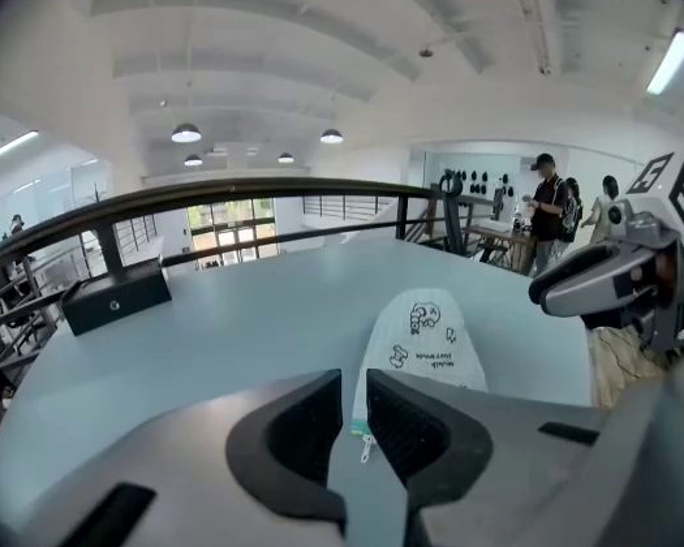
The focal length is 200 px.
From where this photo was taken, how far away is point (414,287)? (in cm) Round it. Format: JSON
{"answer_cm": 45}
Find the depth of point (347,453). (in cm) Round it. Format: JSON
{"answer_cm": 14}
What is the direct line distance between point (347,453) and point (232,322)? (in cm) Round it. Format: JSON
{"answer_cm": 29}
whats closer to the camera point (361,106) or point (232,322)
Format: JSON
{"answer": "point (232,322)"}
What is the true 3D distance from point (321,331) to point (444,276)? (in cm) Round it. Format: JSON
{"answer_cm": 38}
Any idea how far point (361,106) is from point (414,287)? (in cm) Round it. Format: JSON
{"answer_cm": 627}
